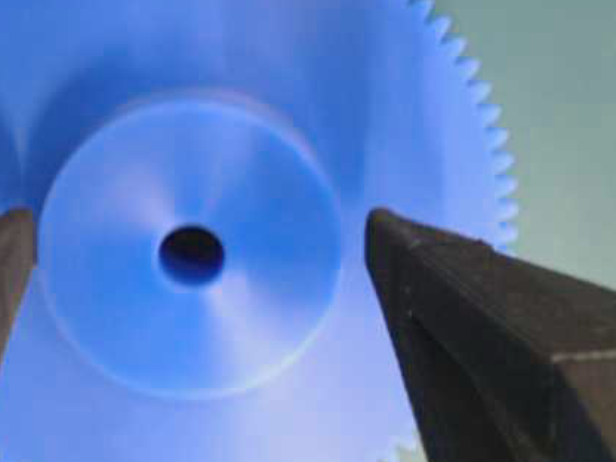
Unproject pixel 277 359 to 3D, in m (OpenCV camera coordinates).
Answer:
(-0.005, 0.023, 0.169)

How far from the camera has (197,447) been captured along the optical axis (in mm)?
182

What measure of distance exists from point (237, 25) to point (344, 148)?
0.095 ft

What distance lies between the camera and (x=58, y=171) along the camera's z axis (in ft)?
0.537

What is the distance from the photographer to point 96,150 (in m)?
0.157

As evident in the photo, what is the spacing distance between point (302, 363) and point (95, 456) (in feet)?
0.144

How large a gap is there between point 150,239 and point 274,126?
0.029m

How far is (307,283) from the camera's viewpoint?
0.166 m

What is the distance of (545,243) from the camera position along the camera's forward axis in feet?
0.617

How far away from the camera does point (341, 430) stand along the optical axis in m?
0.184

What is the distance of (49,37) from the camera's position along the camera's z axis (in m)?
0.160

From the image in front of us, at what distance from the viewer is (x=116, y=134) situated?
0.514 ft

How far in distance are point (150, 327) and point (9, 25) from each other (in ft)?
0.191

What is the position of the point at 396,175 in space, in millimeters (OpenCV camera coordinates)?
(16, -10, 171)

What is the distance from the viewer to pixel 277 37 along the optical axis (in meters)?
0.164

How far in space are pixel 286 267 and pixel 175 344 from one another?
0.078ft

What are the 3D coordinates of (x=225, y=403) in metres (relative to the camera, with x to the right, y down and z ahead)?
(-0.016, 0.033, 0.181)

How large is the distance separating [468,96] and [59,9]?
74mm
